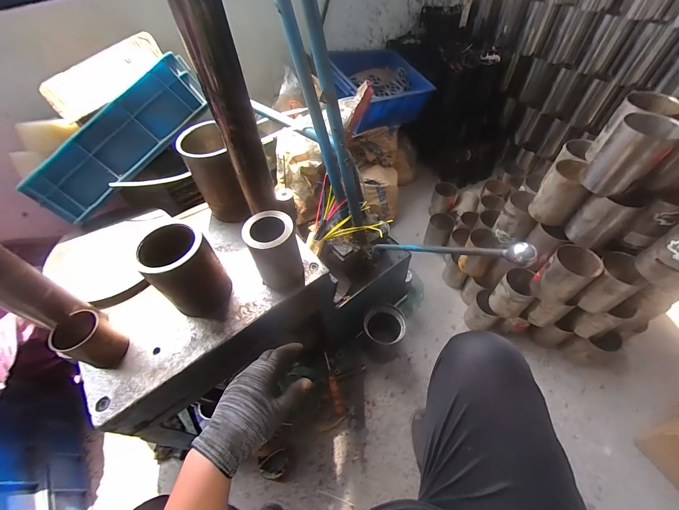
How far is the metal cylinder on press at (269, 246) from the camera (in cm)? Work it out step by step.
Edges: (259, 212), (295, 287)
True span ≈ 15.6 cm
Span in pixels = √((295 − 259)² + (287 − 212)²) = 83 px
Focal length ≈ 290 px
Depth = focal length × true span / span in pixels = 290 × 15.6 / 83 = 54.5 cm
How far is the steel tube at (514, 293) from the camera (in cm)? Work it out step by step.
Edges: (513, 268), (513, 318)
True span ≈ 13.9 cm
Span in pixels = 318 − 268 = 50 px
Depth = focal length × true span / span in pixels = 290 × 13.9 / 50 = 80.6 cm
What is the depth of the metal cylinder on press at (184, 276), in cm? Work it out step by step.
Edges: (149, 233), (227, 305)
True span ≈ 18.6 cm
Span in pixels = √((227 − 149)² + (305 − 233)²) = 106 px
Depth = focal length × true span / span in pixels = 290 × 18.6 / 106 = 50.9 cm
